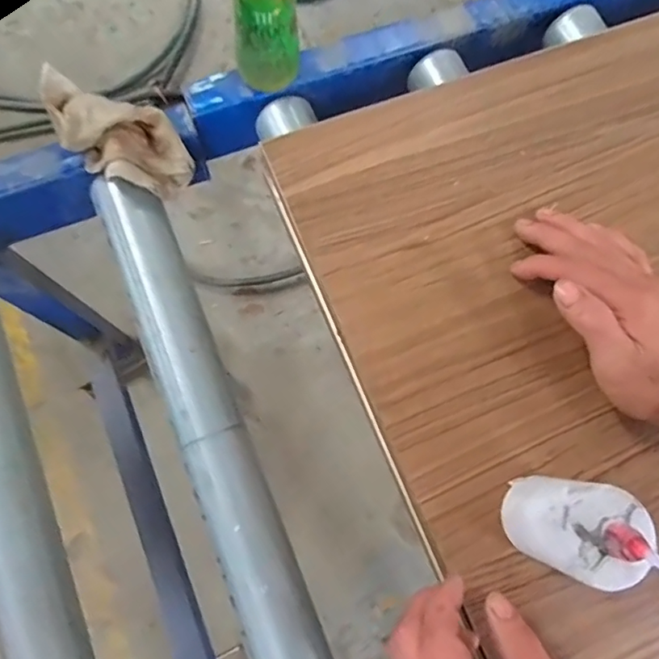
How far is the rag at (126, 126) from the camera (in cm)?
46.9
